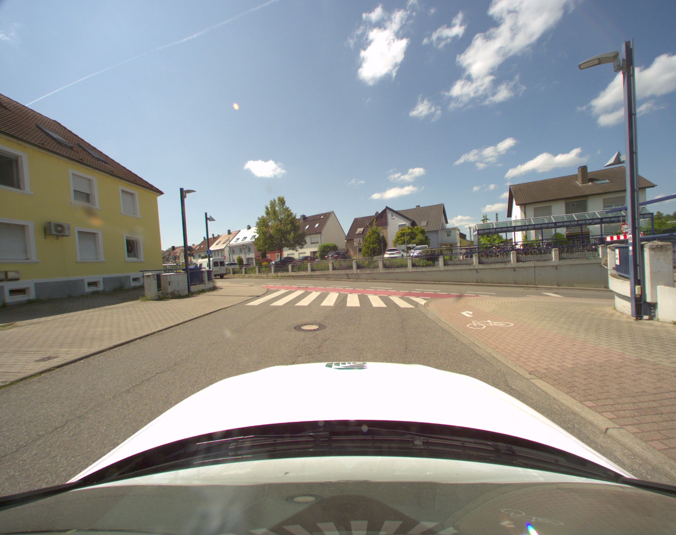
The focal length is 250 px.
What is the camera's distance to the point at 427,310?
27.7ft

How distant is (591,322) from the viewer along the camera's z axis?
516 cm

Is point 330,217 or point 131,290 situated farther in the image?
point 330,217

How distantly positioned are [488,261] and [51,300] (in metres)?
26.4

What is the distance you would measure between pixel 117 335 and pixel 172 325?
1114 millimetres

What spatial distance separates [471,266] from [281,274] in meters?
18.8

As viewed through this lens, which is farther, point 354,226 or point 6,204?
point 354,226

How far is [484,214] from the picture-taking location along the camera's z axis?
187ft

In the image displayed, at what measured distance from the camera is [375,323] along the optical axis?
653cm

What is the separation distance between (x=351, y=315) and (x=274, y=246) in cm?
2436

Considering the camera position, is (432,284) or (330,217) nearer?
(432,284)

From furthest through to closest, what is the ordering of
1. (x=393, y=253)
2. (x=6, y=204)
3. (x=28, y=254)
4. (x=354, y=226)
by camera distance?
(x=354, y=226) → (x=393, y=253) → (x=28, y=254) → (x=6, y=204)

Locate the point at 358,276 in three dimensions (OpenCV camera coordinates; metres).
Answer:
(1.46, 0.99, 23.90)

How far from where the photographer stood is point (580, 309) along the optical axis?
23.0 ft

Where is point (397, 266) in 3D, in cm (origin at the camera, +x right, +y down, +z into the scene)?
(487, 4, 2249)

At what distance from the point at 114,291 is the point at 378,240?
102 feet

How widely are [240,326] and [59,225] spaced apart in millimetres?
12829

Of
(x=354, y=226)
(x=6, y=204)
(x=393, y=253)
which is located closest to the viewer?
(x=6, y=204)

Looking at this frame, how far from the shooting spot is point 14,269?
10.7 metres

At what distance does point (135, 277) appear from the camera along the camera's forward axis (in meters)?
17.0

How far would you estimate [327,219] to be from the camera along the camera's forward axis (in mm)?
53942

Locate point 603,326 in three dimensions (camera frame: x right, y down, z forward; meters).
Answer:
(4.86, 1.12, 4.72)

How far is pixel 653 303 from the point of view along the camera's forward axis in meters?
5.04
